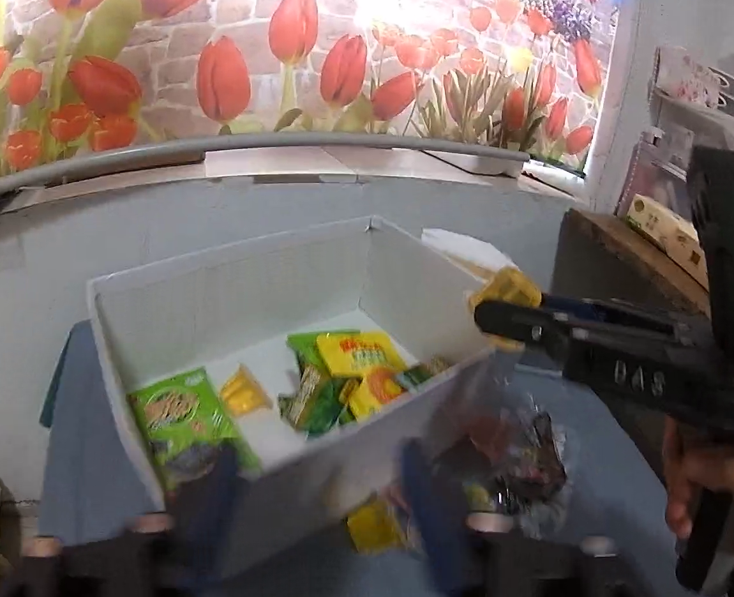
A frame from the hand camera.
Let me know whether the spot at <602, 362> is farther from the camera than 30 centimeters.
No.
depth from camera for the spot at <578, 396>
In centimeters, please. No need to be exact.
Approximately 41 centimeters.
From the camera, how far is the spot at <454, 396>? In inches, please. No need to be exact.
Approximately 10 inches.
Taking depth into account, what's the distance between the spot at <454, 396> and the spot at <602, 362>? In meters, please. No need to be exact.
Approximately 0.13 meters.
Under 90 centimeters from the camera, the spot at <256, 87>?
Yes.
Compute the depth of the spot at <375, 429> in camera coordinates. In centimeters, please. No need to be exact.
Approximately 19 centimeters.
